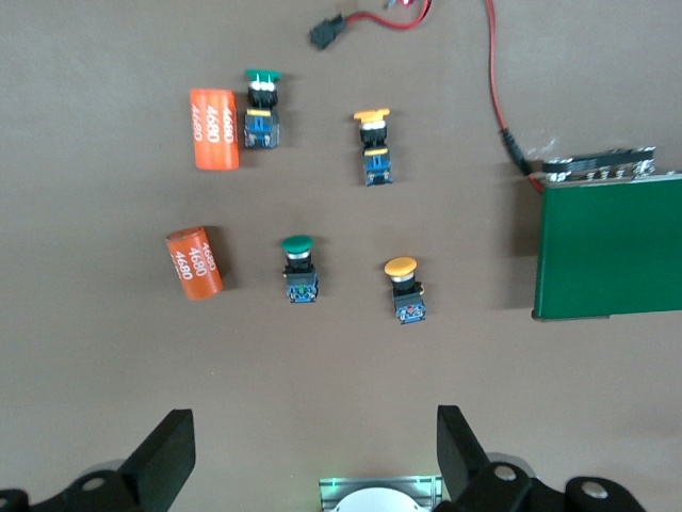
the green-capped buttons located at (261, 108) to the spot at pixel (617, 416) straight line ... 25 inches
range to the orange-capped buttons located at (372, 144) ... 17 inches
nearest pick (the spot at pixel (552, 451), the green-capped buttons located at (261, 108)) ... the green-capped buttons located at (261, 108)
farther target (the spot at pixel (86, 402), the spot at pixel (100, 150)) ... the spot at pixel (86, 402)
